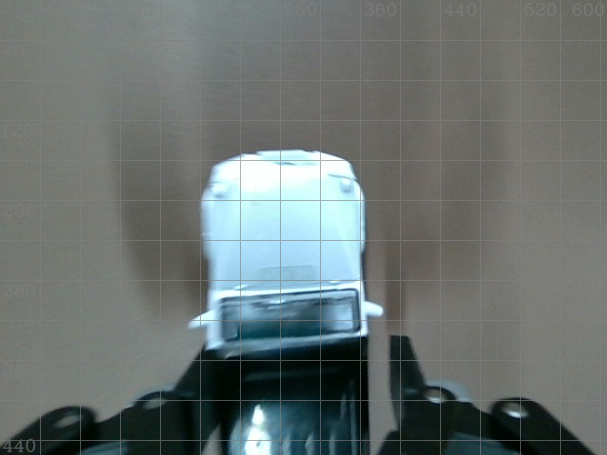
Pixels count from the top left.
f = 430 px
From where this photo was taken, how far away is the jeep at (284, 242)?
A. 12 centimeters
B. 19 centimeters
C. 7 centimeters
A
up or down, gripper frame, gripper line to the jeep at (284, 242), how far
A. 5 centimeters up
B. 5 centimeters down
A
